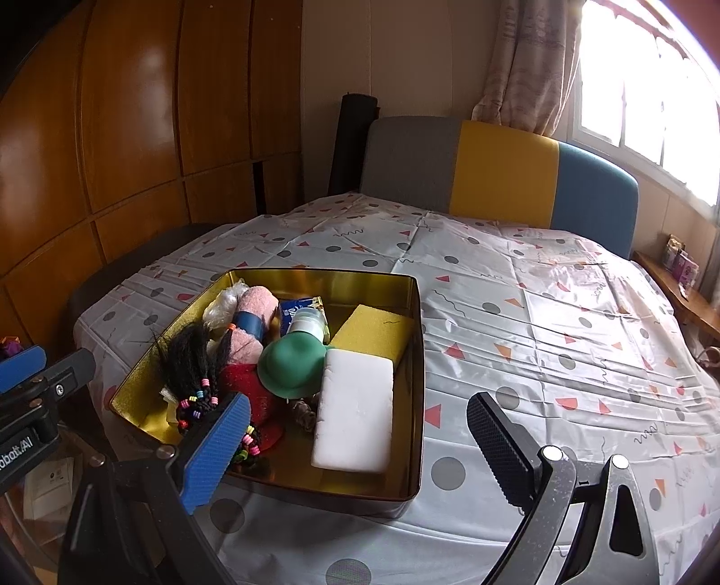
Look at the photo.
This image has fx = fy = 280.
**What distance is the point at column 456, row 512 from the camera at?**
0.164 m, roughly.

**What is the distance between the camera and the point at column 226, row 164?**
Depth: 0.952 m.

**Say which is more distant from the camera: the point at column 315, row 79 or the point at column 247, row 492.**
The farther one is the point at column 315, row 79.

